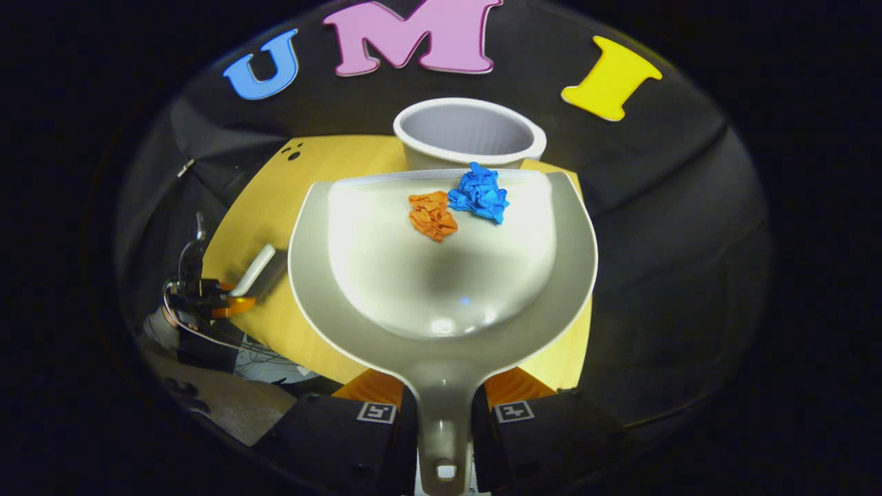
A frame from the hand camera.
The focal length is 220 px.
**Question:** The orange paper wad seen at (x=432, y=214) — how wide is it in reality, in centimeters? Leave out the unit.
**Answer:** 3.1

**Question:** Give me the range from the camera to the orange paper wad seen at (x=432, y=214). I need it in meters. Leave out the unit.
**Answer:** 0.167

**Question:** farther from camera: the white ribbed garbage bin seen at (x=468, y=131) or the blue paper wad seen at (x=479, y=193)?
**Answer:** white ribbed garbage bin

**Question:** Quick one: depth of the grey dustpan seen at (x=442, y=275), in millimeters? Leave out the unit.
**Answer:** 156

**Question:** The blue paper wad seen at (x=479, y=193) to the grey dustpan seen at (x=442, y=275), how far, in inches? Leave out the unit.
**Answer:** 3.0

